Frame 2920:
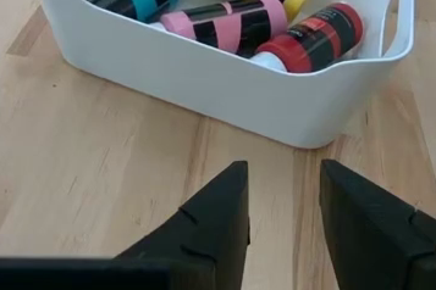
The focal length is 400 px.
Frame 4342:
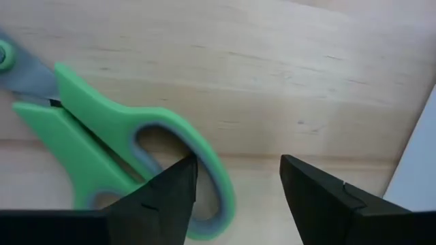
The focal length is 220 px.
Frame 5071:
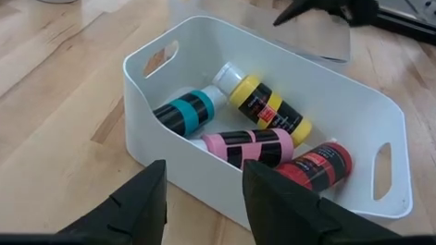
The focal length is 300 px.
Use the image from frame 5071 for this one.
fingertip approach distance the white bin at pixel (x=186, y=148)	8 cm
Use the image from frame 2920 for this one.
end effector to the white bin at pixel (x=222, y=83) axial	9 cm
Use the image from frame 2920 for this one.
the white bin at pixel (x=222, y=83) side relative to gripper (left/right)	Left
